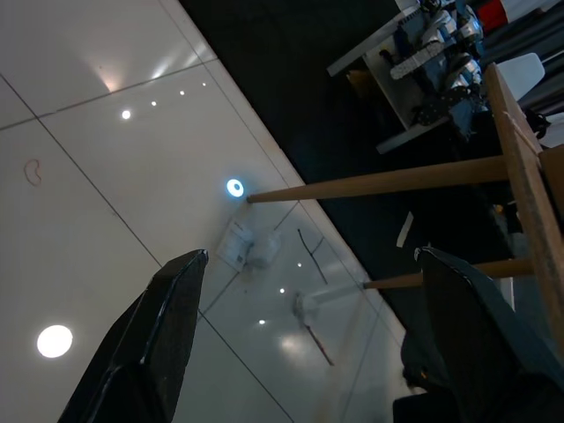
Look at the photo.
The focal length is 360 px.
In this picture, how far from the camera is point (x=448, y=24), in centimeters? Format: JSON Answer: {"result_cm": 143.2}
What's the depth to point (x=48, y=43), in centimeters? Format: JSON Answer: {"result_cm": 93.7}
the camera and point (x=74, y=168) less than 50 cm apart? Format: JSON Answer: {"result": false}
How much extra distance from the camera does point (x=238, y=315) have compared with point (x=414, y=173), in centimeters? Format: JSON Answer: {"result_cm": 30.9}
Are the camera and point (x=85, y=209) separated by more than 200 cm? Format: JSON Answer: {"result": false}
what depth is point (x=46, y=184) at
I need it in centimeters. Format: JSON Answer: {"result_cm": 82.0}
